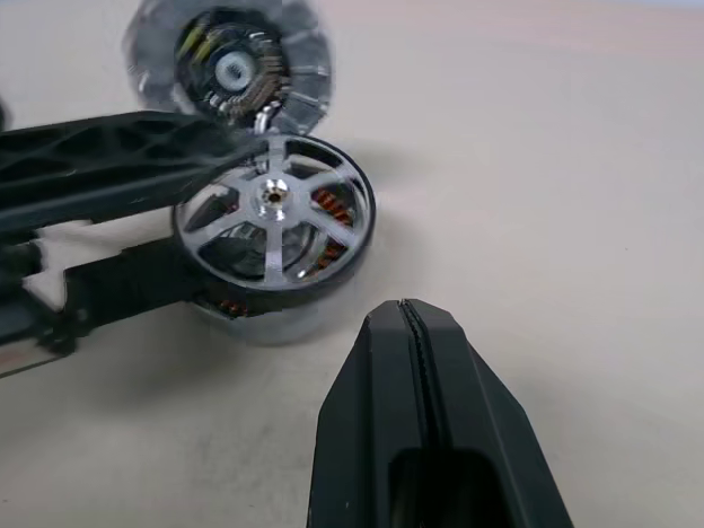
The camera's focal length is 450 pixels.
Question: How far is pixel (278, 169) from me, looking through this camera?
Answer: Roughly 17.1 cm.

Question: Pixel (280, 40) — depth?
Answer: Roughly 16.8 cm.

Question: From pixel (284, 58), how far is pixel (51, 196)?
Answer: Roughly 10.6 cm.

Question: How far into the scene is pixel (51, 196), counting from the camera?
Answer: Roughly 10.1 cm.

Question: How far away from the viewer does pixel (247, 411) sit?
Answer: Roughly 17.7 cm.

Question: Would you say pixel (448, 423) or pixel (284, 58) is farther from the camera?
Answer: Pixel (284, 58).

